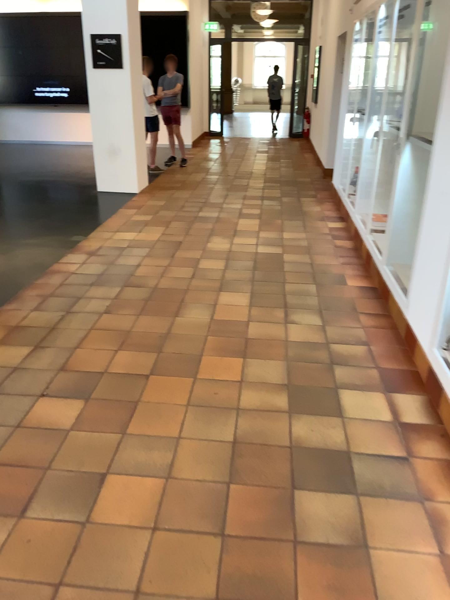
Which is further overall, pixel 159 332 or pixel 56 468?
pixel 159 332

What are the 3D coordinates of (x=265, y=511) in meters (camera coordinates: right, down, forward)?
(0.15, 0.82, 1.89)

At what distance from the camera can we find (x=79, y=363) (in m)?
2.83

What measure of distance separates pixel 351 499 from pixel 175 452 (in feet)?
2.47

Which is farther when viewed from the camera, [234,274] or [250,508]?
[234,274]

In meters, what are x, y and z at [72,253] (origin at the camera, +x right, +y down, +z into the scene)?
(-1.40, -0.37, 4.63)

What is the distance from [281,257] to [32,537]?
3232 mm

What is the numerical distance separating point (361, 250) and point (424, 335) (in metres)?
1.98

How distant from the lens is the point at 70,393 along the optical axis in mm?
2557

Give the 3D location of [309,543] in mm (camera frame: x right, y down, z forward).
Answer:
(301, 884, 1765)

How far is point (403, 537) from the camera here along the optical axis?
1795 millimetres

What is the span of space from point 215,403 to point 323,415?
21.1 inches

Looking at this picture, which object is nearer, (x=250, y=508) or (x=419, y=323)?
(x=250, y=508)

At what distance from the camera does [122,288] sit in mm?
3840

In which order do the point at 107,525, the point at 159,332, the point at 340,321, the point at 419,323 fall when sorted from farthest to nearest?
the point at 340,321, the point at 159,332, the point at 419,323, the point at 107,525

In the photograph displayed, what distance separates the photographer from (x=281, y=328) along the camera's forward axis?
3283mm

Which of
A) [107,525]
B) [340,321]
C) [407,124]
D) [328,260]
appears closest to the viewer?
[107,525]

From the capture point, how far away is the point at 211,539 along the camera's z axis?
1769mm

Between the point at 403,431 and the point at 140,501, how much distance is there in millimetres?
1242

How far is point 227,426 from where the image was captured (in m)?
2.35

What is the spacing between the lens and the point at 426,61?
344cm

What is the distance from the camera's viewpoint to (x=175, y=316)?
341 cm

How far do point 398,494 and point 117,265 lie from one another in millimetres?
3018
